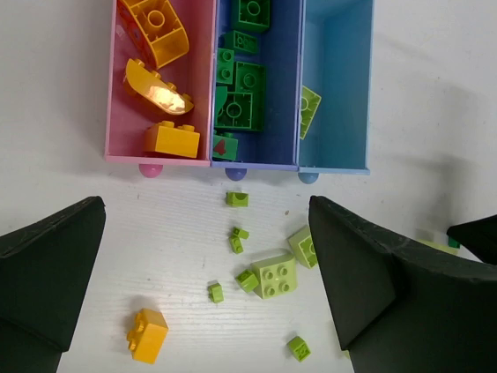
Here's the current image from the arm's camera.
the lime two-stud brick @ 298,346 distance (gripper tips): 0.28 meters
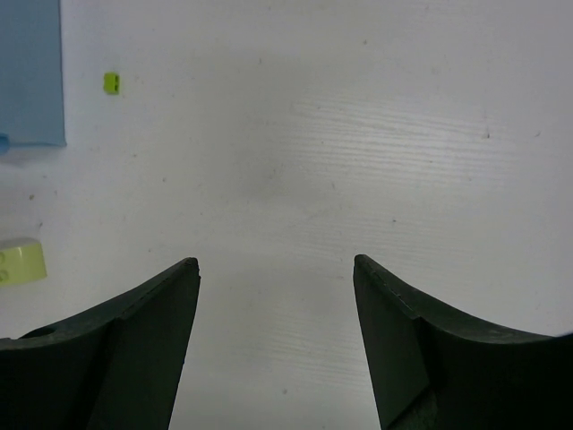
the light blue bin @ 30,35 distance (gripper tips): 0.29 meters
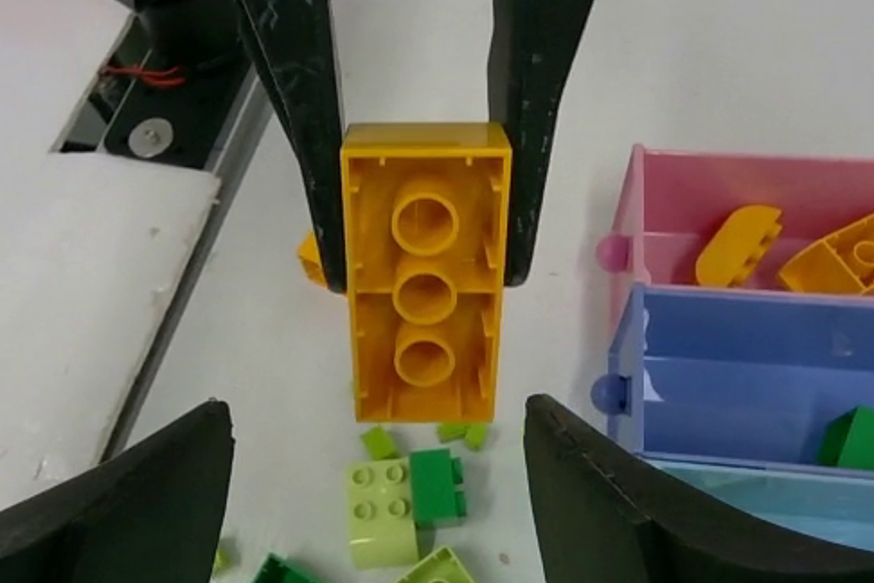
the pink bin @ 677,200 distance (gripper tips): 0.27 meters
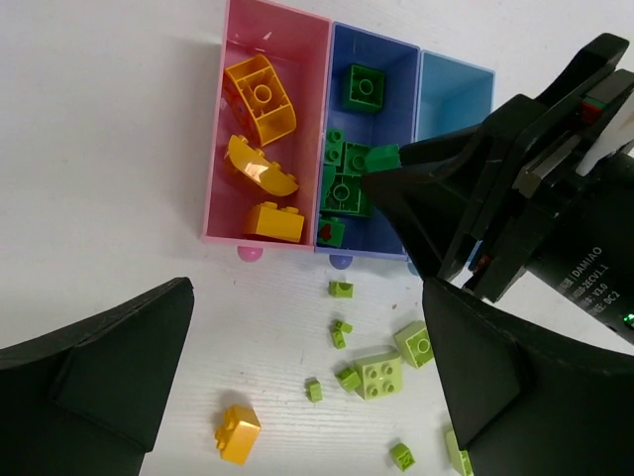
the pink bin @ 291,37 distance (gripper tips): 0.23 meters
